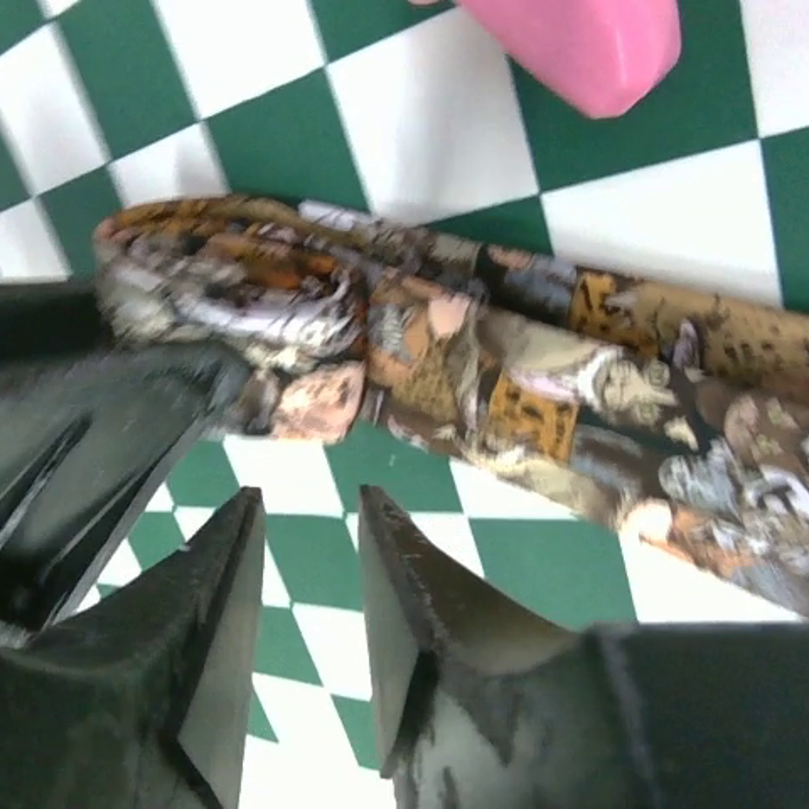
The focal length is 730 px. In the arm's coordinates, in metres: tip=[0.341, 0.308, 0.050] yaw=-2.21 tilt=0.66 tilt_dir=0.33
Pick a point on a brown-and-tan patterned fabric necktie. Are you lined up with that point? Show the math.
Brown-and-tan patterned fabric necktie: pixel (791, 445)
Going straight down, the gripper lands at: (395, 421)
Offset right in the image ≈ 0.078 m
Offset up in the image ≈ 0.024 m, after correcting for the viewing angle (in raw pixels, the point is below the landing spot)
Image right, in the arm's axes = (cos(yaw), sin(yaw)) = (cos(-2.21), sin(-2.21)) = (-0.597, -0.803)
Image up, in the arm's axes = (-sin(yaw), cos(yaw)) = (0.803, -0.597)
Move = offset right · image right + offset up · image up = 0.078 · (-0.597, -0.803) + 0.024 · (0.803, -0.597) = (-0.027, -0.077) m
Goal = tip + move = (0.341, 0.308) + (-0.027, -0.077) = (0.314, 0.231) m
Distance to move = √((-0.027)² + (-0.077)²) = 0.082 m
Lined up (within 0.02 m)? 0.082 ≥ 0.02, so no
